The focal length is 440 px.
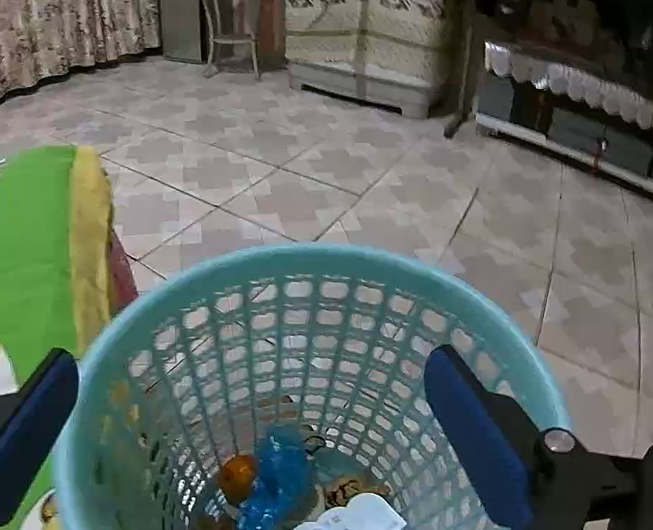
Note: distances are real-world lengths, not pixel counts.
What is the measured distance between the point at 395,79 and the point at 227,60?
115.5cm

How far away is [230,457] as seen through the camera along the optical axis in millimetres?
362

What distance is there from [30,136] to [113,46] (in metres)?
1.164

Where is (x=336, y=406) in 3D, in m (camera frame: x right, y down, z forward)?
(0.011, 0.119, 0.359)

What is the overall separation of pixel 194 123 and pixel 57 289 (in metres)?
1.574

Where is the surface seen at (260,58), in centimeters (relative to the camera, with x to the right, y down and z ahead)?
(-35.5, -120.3, 234.3)

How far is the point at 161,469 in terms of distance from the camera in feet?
0.864

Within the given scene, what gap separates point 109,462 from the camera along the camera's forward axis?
18.6 centimetres

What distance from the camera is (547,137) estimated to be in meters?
1.649

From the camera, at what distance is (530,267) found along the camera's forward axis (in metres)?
1.110

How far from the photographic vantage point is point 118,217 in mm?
1127

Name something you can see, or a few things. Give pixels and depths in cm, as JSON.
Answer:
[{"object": "turquoise basket", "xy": [176, 297], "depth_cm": 23.8}, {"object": "crumpled blue wrapper", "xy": [272, 489], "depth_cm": 31.1}]

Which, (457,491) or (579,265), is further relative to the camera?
(579,265)

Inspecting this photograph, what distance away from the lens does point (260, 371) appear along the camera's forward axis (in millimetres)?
322

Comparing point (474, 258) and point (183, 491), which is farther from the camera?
point (474, 258)

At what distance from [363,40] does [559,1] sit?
0.964 meters

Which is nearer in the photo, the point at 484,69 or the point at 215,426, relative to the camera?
the point at 215,426

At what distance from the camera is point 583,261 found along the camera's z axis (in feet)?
3.775
